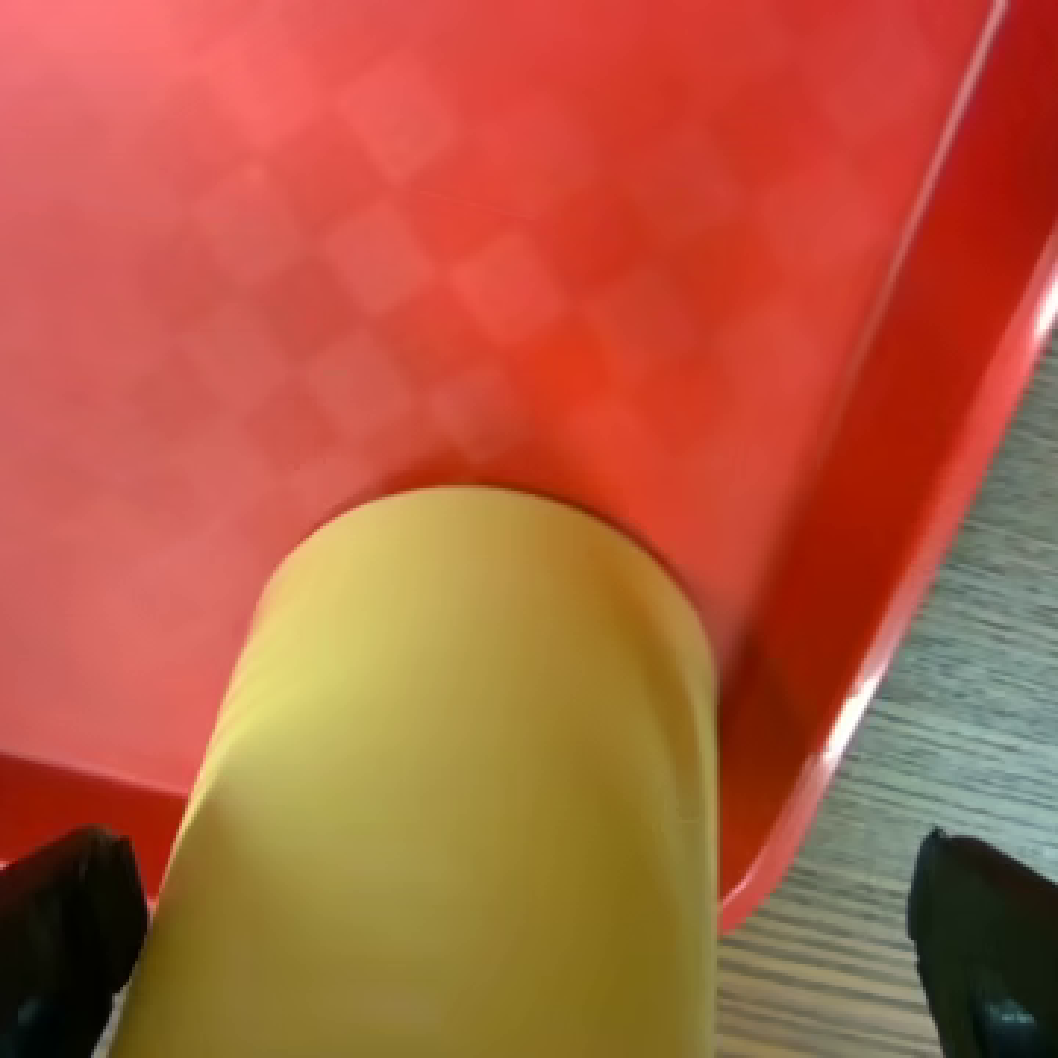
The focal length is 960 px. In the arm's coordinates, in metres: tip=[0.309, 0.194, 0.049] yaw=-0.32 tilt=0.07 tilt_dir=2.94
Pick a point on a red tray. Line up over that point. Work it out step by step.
Red tray: pixel (107, 280)
Where the gripper would land: (523, 876)
Gap right in the image ≈ -0.062 m
Gap up in the image ≈ 0.047 m
Image right, in the arm's axes = (cos(yaw), sin(yaw)) = (cos(-0.32), sin(-0.32)) = (0.949, -0.315)
Image up, in the arm's axes = (-sin(yaw), cos(yaw)) = (0.315, 0.949)
Move = gap right · image right + gap up · image up = -0.062 · (0.949, -0.315) + 0.047 · (0.315, 0.949) = (-0.044, 0.064) m
New position = tip + move = (0.309, 0.194) + (-0.044, 0.064) = (0.265, 0.258) m
Distance to move = √((-0.044)² + 0.064²) = 0.078 m
Already lined up (within 0.02 m)? 0.078 ≥ 0.02, so no
